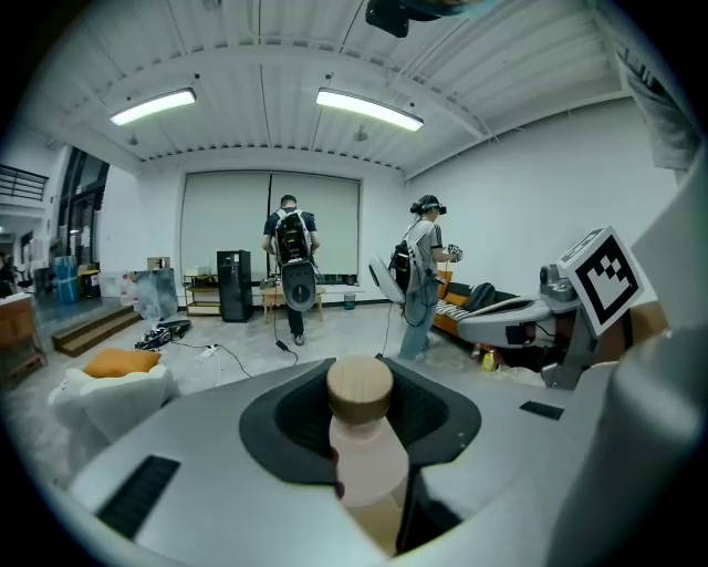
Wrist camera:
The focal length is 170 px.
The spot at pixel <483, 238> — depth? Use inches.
Maybe 77.3 inches.
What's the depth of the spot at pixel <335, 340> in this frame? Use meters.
I'd say 1.963 meters.
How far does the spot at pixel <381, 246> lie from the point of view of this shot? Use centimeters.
I'd say 350.0 centimeters.
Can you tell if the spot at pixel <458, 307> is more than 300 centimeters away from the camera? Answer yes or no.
No.
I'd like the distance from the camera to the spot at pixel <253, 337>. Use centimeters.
Around 187.8 centimeters.
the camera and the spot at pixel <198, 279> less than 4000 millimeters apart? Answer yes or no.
Yes.
